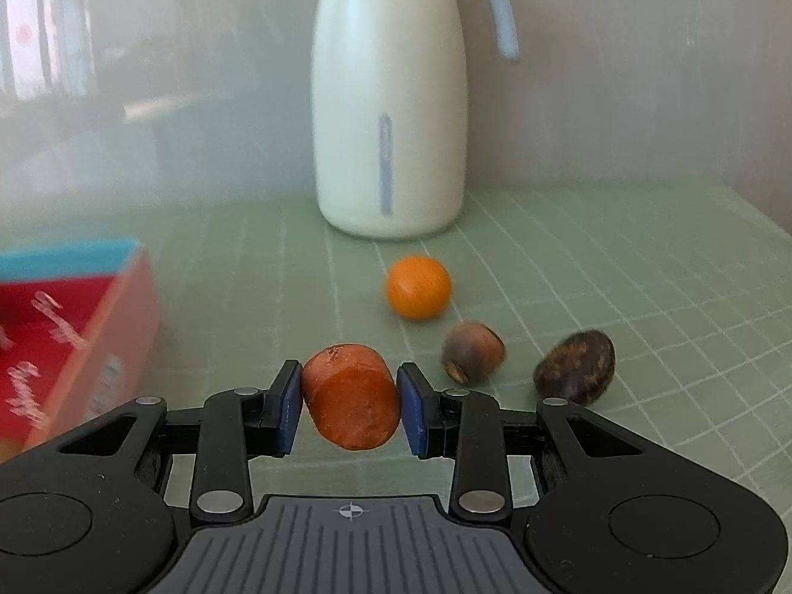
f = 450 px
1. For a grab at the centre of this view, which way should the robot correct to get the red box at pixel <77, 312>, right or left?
left
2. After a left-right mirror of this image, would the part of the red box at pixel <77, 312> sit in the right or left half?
right
